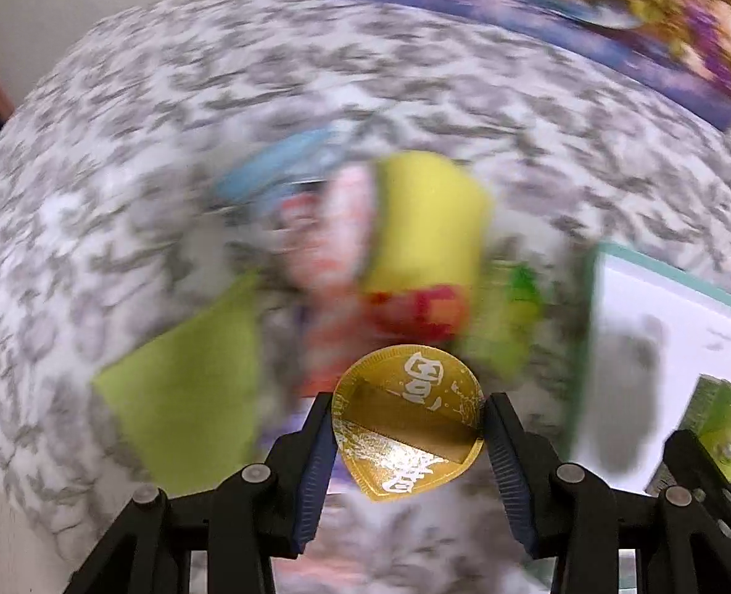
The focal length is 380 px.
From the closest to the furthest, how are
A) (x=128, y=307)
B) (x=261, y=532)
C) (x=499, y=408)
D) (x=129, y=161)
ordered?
(x=261, y=532) < (x=499, y=408) < (x=128, y=307) < (x=129, y=161)

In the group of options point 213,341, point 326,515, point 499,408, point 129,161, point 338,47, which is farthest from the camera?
point 338,47

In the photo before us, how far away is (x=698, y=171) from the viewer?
0.926ft

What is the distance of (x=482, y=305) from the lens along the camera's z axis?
0.206 meters

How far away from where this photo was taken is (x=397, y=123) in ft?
0.977

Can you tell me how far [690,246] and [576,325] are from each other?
0.170 meters

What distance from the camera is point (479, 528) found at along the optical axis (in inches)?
7.62

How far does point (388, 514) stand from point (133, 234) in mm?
283

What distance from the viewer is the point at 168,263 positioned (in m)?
0.260

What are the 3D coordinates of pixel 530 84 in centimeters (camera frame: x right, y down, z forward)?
(16.3, -22.1, 31.9)

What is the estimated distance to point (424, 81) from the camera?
298 mm

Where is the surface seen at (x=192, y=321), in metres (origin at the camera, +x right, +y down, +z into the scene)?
(-0.113, 0.015, 0.227)

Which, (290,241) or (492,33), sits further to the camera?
(492,33)

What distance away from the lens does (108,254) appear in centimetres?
26.5

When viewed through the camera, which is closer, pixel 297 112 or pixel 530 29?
pixel 297 112

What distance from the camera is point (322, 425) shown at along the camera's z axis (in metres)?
0.102

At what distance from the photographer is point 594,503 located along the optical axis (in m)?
0.059

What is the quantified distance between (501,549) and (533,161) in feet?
0.974

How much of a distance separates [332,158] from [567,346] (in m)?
0.205

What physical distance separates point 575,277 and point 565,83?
23.9cm

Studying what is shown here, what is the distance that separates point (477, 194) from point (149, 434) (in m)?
0.265

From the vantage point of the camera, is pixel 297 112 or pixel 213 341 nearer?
pixel 213 341

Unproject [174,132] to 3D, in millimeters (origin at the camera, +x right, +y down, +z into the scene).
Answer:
(-187, -156, 307)
